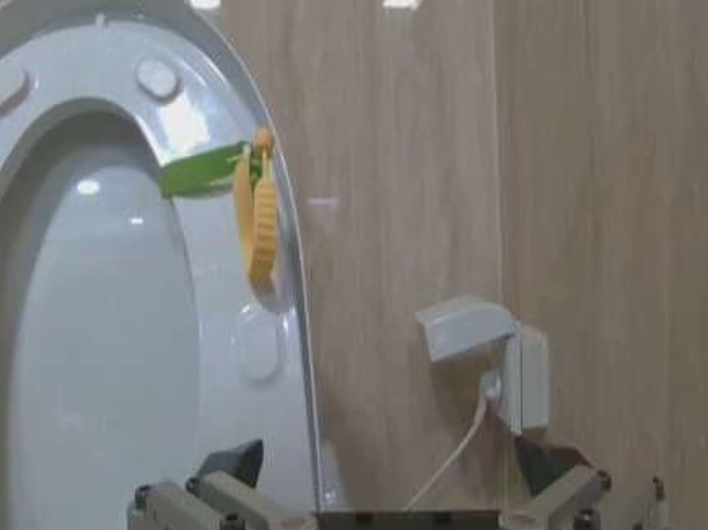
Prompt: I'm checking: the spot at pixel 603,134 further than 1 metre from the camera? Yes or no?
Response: no

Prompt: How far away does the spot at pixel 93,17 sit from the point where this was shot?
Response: The spot at pixel 93,17 lies at roughly 0.530 metres from the camera.

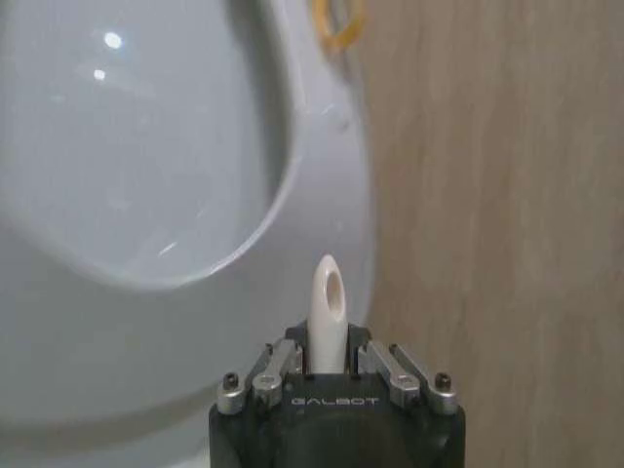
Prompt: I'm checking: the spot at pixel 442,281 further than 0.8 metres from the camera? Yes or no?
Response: no

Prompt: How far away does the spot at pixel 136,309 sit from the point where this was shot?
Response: The spot at pixel 136,309 lies at roughly 0.175 metres from the camera.

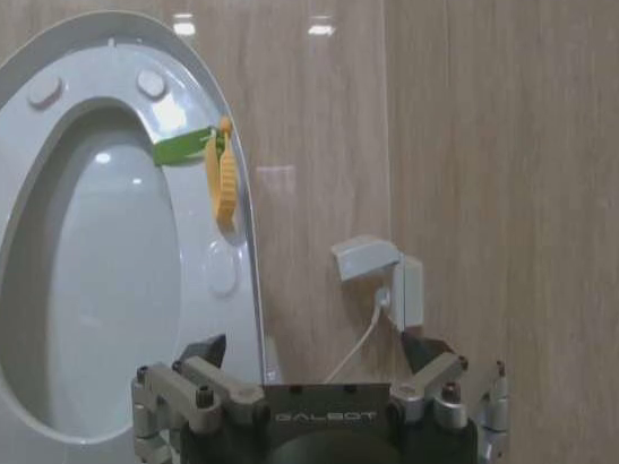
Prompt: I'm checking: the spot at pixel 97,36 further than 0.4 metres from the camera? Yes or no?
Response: yes

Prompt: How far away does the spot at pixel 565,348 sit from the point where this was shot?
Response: The spot at pixel 565,348 lies at roughly 0.373 metres from the camera.

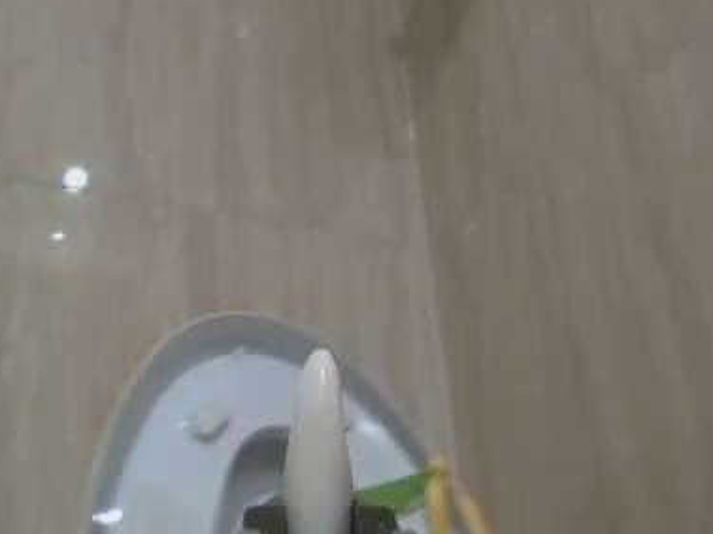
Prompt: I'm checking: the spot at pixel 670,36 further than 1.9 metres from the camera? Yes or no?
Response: no

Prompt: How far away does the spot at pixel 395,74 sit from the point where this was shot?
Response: The spot at pixel 395,74 lies at roughly 1.228 metres from the camera.

